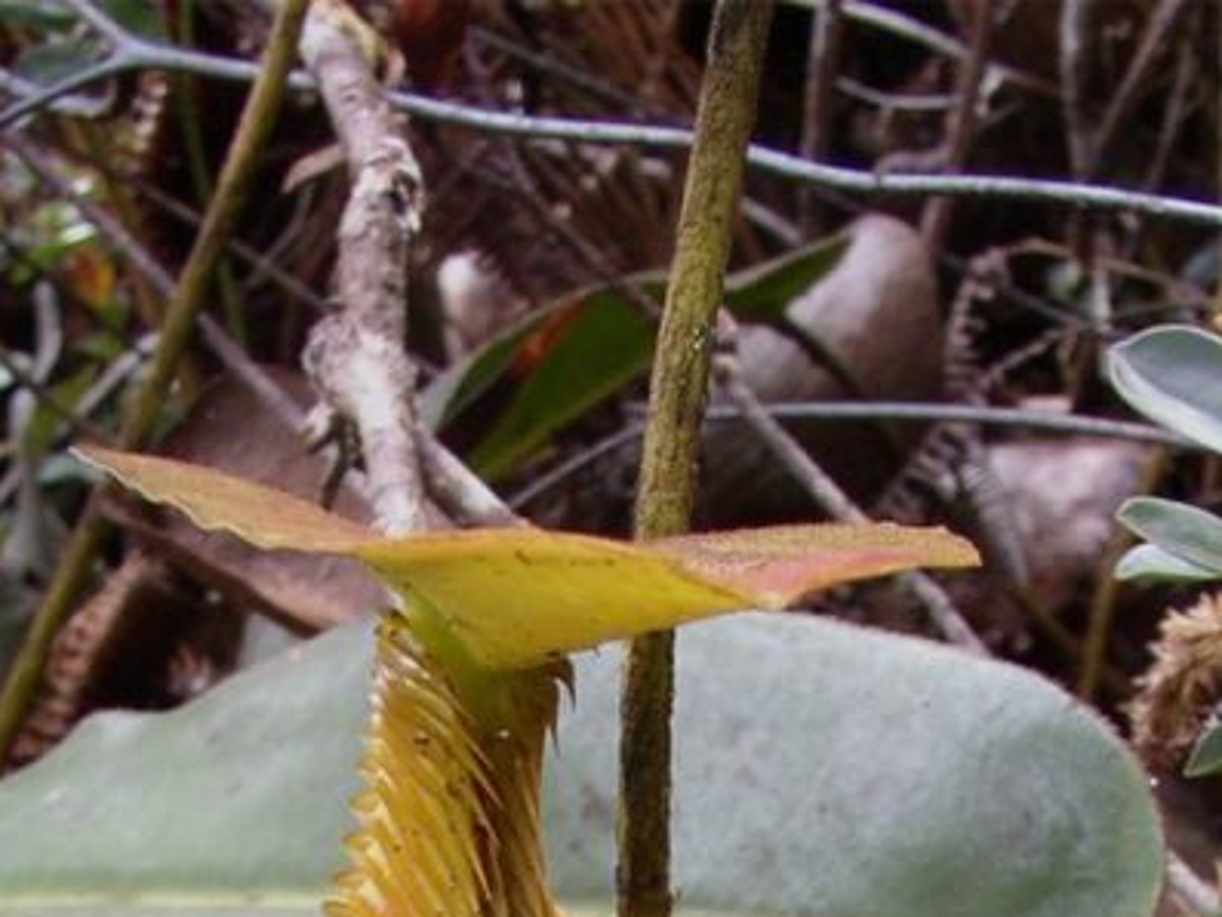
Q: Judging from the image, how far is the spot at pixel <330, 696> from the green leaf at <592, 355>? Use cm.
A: 10.8 cm
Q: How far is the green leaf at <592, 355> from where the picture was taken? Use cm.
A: 43.9 cm
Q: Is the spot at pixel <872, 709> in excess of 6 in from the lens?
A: yep
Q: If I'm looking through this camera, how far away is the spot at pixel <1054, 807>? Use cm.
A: 30.4 cm
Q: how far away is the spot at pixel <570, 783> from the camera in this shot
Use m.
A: 0.325 m
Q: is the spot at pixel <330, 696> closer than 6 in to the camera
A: nope
